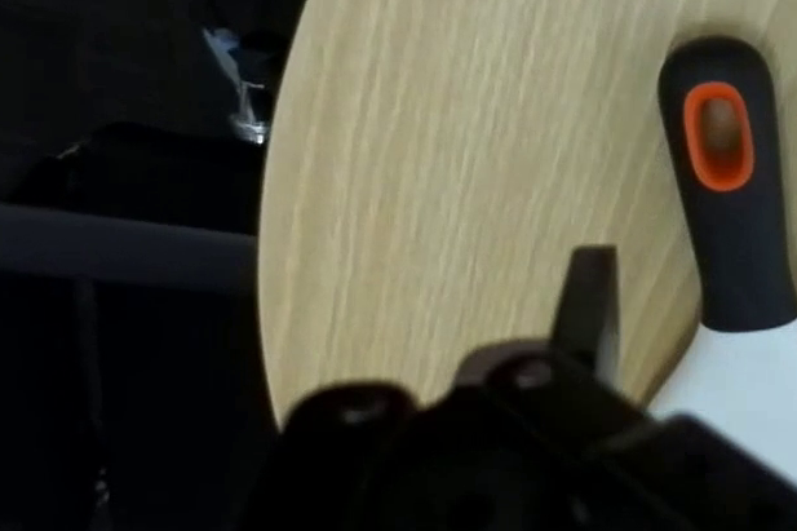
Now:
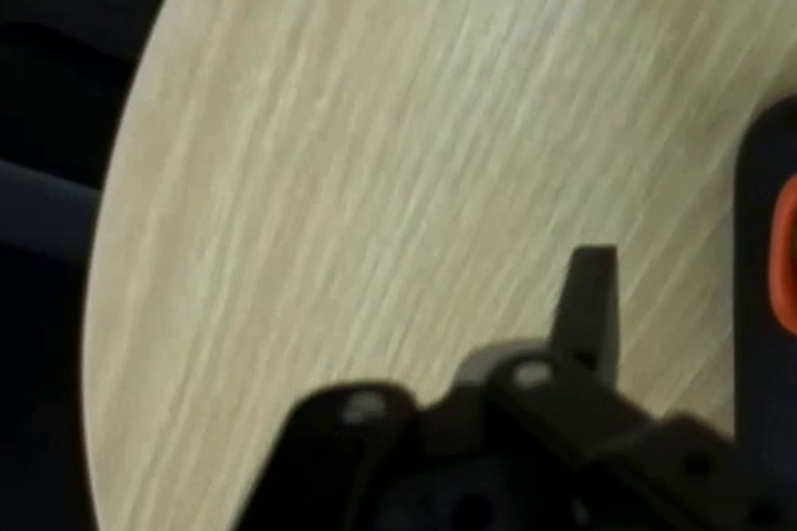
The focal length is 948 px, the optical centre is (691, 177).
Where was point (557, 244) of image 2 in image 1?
[562, 173]
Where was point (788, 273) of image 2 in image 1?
[701, 149]
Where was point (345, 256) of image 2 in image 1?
[426, 211]
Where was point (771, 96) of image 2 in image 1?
[673, 47]
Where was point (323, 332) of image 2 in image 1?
[421, 268]
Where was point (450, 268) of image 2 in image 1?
[496, 204]
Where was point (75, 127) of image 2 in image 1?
[174, 198]
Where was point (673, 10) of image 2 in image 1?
[601, 7]
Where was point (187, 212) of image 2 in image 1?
[319, 202]
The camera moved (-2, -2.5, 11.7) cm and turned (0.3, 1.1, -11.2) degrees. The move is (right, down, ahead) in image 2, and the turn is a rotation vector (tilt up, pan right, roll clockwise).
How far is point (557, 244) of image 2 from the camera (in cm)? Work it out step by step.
Same point in image 1: (562, 173)
Lens distortion: small
Without the rotation = (562, 173) rotated by (-0.3, -1.1, 11.2) degrees = (546, 151)
Shift in y = 151 - 244 = -93 px
Pixels from centre = 151 - 177 = -26 px
Depth = (focal length * move down - pixels from centre * move ahead) / shift = (948 * (-2.5) - (-26) * 11.7) / (-93) = (-2370 - (-304.2)) / (-93) = -2065.8 / (-93) = 22.2 cm
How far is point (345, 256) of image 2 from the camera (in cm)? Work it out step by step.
Same point in image 1: (426, 211)
Lens distortion: small
Without the rotation = (426, 211) rotated by (-0.3, -1.1, 11.2) degrees = (404, 162)
Shift in y = 162 - 256 = -94 px
Pixels from centre = 162 - 177 = -15 px
Depth = (focal length * move down - pixels from centre * move ahead) / shift = (948 * (-2.5) - (-15) * 11.7) / (-94) = (-2370 - (-175.5)) / (-94) = -2194.5 / (-94) = 23.3 cm
